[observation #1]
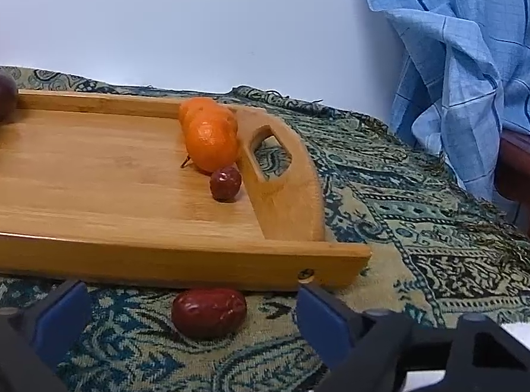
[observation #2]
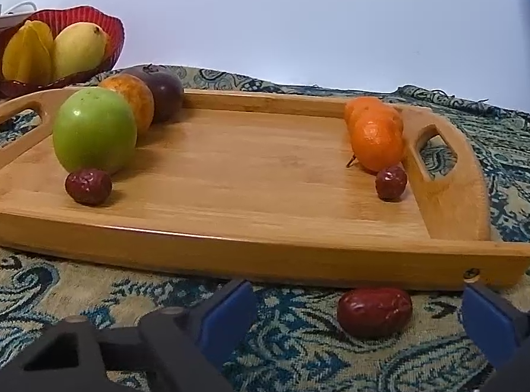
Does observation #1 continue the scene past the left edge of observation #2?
no
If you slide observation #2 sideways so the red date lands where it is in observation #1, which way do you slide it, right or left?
left
